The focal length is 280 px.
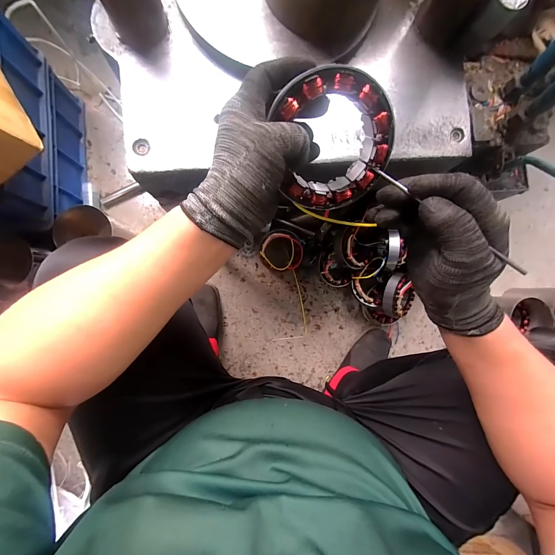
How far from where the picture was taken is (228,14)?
14.22 inches

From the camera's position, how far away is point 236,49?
1.185 ft

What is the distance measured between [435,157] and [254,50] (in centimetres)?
28.1

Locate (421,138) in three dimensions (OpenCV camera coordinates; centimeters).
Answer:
(19.8, -19.1, 38.4)

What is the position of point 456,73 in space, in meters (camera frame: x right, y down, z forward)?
(0.250, -0.285, 0.392)

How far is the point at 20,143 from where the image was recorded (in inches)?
16.86

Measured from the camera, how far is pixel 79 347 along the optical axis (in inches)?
9.08

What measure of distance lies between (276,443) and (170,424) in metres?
0.168

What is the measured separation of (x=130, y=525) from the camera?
0.187 metres

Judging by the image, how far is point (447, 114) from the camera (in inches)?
15.27

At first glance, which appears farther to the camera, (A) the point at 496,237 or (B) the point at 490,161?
(B) the point at 490,161

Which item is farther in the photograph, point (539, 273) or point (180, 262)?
point (539, 273)

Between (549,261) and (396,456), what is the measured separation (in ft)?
3.022

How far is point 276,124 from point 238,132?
31 mm

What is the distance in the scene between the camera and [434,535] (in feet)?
0.811

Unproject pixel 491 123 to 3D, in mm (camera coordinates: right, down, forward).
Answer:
(373, -268, 487)

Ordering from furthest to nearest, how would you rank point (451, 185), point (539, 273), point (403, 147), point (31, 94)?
point (539, 273)
point (31, 94)
point (403, 147)
point (451, 185)

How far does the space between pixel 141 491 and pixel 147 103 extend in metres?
0.418

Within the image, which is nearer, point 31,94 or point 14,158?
point 14,158

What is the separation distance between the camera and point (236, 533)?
0.652 feet

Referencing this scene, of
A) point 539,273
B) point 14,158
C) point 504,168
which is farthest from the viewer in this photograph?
point 539,273

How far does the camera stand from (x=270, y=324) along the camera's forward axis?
79.1 cm

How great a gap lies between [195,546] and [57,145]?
821 mm
